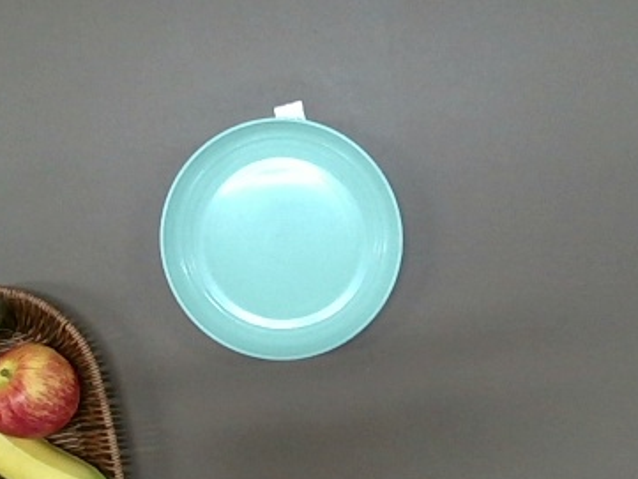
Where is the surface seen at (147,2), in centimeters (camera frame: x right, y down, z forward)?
(-14.5, -20.0, 57.5)

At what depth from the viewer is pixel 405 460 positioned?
589 mm

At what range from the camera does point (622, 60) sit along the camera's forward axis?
0.572 meters

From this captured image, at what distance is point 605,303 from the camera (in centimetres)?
58.1

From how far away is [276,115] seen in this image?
57.8 centimetres

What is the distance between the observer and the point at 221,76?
1.891 ft

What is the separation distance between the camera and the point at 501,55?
573 millimetres

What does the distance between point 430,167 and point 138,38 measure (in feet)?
0.883

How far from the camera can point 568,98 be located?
57.4 cm

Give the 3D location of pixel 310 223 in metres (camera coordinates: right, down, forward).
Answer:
(-0.008, -0.013, 0.575)

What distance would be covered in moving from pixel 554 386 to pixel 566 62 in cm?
27.1

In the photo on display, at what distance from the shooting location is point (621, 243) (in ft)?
1.898

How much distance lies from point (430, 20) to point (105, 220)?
32.2cm

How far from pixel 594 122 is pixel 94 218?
0.429 metres

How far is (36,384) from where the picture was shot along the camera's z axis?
52.4 cm

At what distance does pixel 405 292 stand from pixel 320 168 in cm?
12.6

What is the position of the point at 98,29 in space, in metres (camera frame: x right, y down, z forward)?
(-0.188, -0.179, 0.576)

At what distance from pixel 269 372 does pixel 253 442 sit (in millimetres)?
64
